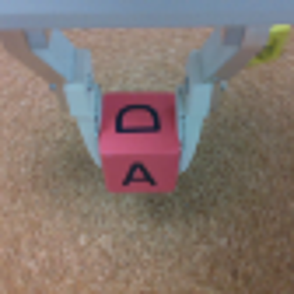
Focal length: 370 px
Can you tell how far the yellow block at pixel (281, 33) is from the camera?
Approx. 29.3 centimetres
